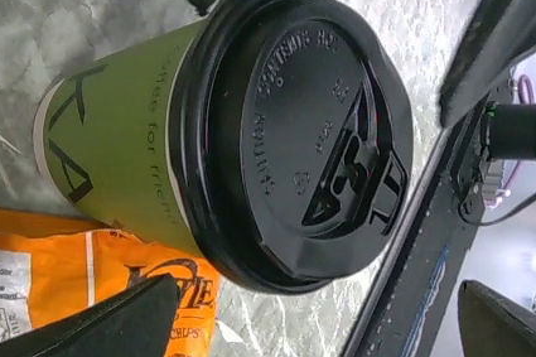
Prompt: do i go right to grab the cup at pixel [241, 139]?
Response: No.

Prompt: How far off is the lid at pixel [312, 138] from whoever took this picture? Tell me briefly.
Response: Somewhere near 134 mm.

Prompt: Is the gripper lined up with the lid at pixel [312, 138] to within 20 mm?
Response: No.

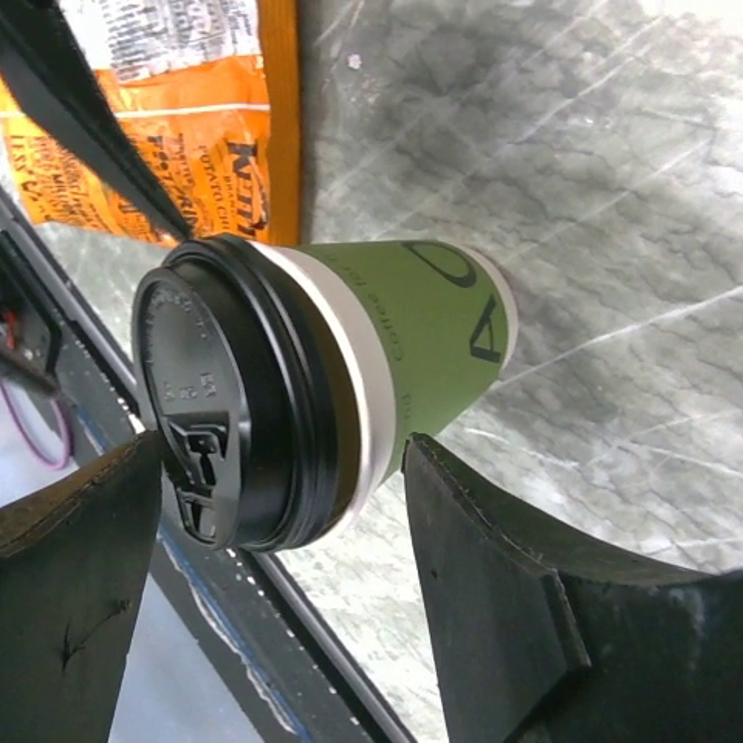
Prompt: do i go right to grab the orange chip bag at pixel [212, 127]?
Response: No.

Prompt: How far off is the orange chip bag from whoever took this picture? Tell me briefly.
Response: Somewhere near 275 mm.

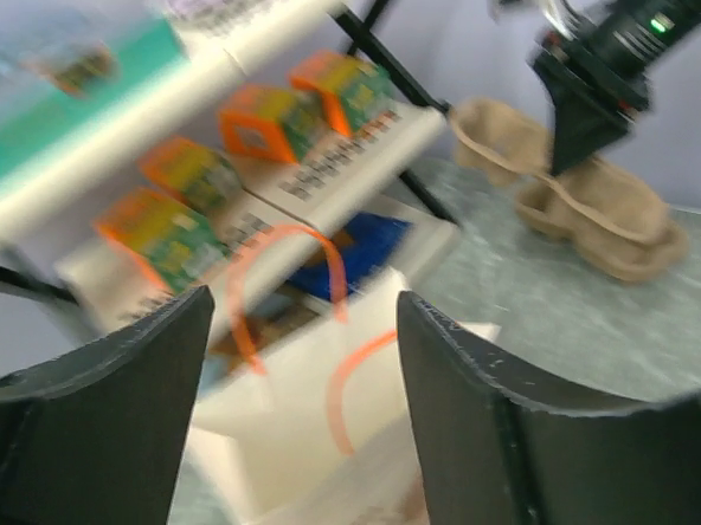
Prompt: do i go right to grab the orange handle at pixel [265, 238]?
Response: No.

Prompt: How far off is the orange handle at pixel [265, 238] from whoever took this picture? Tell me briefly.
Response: Somewhere near 512 mm.

